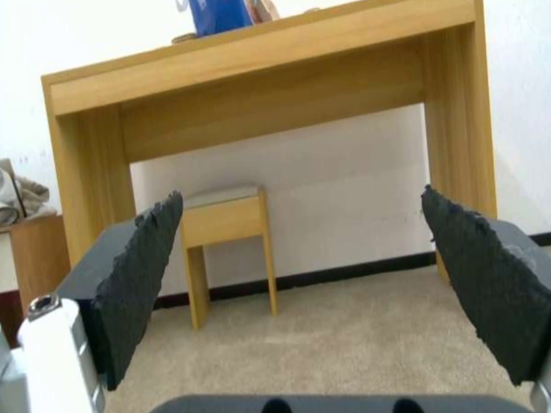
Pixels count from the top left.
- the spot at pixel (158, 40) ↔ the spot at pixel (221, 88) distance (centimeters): 40
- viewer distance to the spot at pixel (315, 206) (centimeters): 139
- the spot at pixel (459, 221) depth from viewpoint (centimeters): 10
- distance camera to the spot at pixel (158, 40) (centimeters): 140
